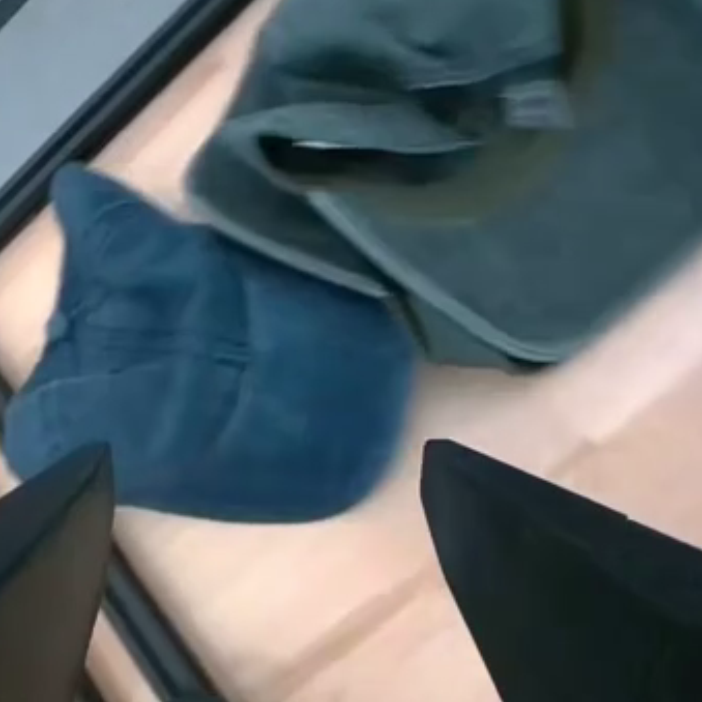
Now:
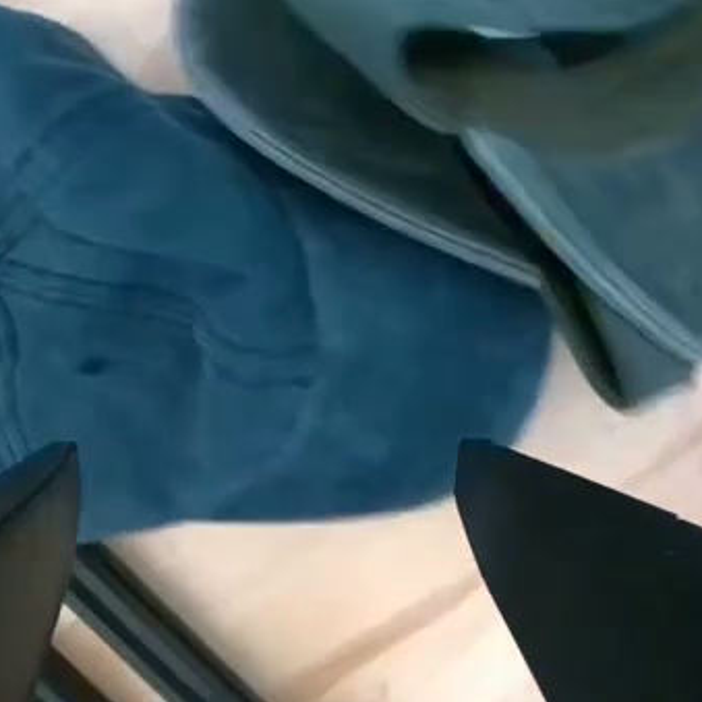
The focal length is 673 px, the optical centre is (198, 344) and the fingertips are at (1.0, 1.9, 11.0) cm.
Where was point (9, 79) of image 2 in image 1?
[90, 196]
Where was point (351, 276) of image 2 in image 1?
[273, 302]
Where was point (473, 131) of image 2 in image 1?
[312, 194]
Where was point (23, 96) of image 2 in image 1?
[96, 204]
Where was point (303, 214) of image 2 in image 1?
[247, 269]
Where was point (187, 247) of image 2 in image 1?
[178, 288]
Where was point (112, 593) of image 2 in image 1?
[125, 591]
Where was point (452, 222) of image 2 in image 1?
[329, 262]
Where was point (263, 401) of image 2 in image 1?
[215, 387]
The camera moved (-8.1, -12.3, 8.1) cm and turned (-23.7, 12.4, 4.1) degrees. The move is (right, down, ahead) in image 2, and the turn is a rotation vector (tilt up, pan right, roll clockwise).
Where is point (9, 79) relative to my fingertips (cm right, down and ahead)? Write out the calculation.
In image 1: (90, 196)
Lens distortion: small
With the camera's turn undone = (90, 196) rotated by (23.7, -12.4, -4.1) degrees = (-137, -156)
Parallax in y = -156 - 79 = -235 px
Pixels from centre = -156 - 344 = -500 px
Depth = (focal length * move down - pixels from centre * move ahead) / parallax = (673 * (-12.3) - (-500) * 8.1) / (-235) = (-8277.9 - (-4050)) / (-235) = -4227.9 / (-235) = 18.0 cm
Right of the camera = (x - centre x) * depth / focal length = (9 - 198) * 18.0 / 673 = -5.1 cm
Down from the camera = (y - centre y) * depth / focal length = (79 - 344) * 18.0 / 673 = -7.1 cm
From the fingertips = (right, down, depth) - fingertips = (-5.1, -7.1, 18.0) - (1.0, 1.9, 11.0) = (-6.1, -9.0, 7.0) cm
Would the fingertips close on that exact spot? no
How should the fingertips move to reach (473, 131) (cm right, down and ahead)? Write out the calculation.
In image 1: (312, 194)
Lens distortion: small
With the camera's turn undone = (312, 194) rotated by (23.7, -12.4, -4.1) degrees = (147, -150)
Parallax in x = 147 - 473 = -326 px
Pixels from centre = 147 - 198 = -51 px
Depth = (focal length * move right - pixels from centre * move ahead) / parallax = (673 * (-8.1) - (-51) * 8.1) / (-326) = (-5451.3 - (-413.1)) / (-326) = -5038.2 / (-326) = 15.5 cm
Right of the camera = (x - centre x) * depth / focal length = (473 - 198) * 15.5 / 673 = 6.3 cm
Down from the camera = (y - centre y) * depth / focal length = (131 - 344) * 15.5 / 673 = -4.9 cm
From the fingertips = (right, down, depth) - fingertips = (6.3, -4.9, 15.5) - (1.0, 1.9, 11.0) = (5.3, -6.8, 4.5) cm
Would the fingertips close on that exact spot? no
